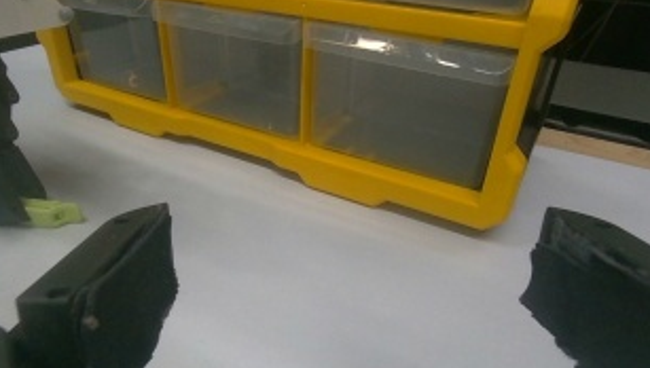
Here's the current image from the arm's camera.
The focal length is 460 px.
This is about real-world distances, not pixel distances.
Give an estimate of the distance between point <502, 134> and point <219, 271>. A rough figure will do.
0.16 metres
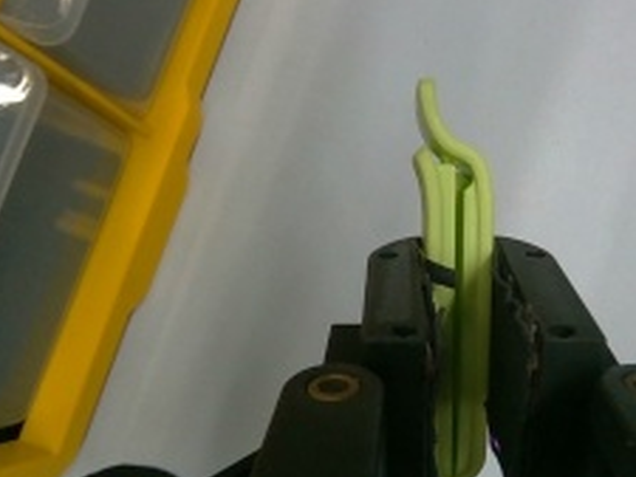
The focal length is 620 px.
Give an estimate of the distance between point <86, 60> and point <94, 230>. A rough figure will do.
0.06 metres
